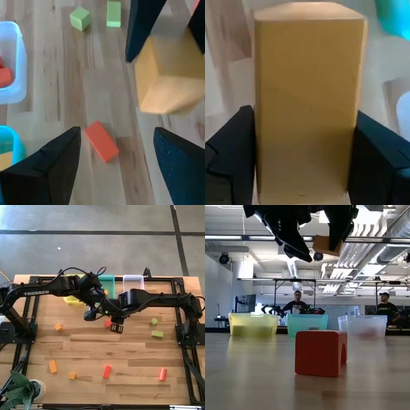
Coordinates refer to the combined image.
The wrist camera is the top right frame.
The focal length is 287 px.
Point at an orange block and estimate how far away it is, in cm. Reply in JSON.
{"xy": [307, 103], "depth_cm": 8.0}
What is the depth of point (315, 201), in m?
0.089
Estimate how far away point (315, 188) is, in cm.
8.8
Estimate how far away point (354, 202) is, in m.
0.083
